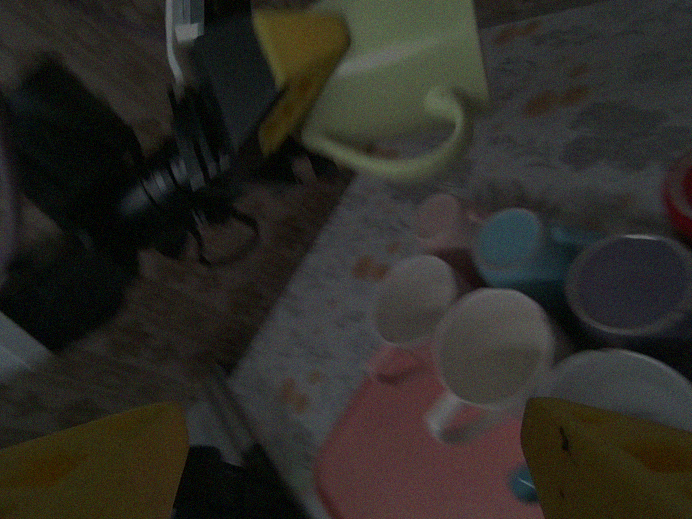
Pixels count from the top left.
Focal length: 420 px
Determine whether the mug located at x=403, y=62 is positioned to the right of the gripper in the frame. Yes.
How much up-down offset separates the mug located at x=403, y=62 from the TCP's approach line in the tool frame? 2.8 inches up.
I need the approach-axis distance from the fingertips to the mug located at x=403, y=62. 5.0 inches.
